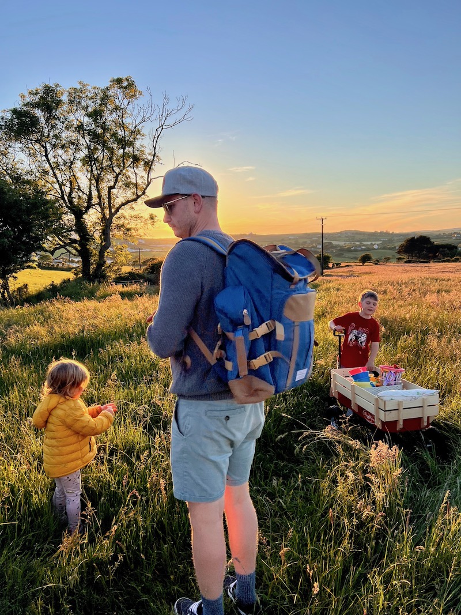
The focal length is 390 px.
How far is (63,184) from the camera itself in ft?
106

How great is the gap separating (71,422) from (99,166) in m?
34.0

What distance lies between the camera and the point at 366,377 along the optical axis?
424cm

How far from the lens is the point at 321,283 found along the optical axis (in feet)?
68.4

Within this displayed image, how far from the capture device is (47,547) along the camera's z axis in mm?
2621

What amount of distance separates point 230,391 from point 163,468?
1.72 m

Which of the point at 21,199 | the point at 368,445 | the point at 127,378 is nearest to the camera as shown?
the point at 368,445

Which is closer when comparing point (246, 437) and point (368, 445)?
point (246, 437)

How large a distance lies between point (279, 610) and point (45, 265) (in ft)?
116

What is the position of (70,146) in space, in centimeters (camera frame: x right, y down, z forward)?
(-1313, -1320, 3183)

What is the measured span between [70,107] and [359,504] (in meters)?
36.2

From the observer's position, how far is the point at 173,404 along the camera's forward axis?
4094 mm

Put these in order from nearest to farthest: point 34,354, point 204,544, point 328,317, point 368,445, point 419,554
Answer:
1. point 204,544
2. point 419,554
3. point 368,445
4. point 34,354
5. point 328,317

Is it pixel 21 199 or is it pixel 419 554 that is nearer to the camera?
pixel 419 554

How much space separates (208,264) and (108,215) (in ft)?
115

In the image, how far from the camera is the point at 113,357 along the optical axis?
20.0 feet

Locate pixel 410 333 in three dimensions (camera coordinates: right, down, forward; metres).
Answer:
(3.25, 0.47, 7.02)

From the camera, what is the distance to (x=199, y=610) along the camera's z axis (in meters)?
2.10

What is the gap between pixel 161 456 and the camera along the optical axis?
3312 mm

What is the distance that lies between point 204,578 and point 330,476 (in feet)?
4.80

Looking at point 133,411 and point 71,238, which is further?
point 71,238

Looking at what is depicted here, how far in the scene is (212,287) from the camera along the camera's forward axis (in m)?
1.73

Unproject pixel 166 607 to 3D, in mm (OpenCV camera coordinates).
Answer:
(-352, 1660, 2150)
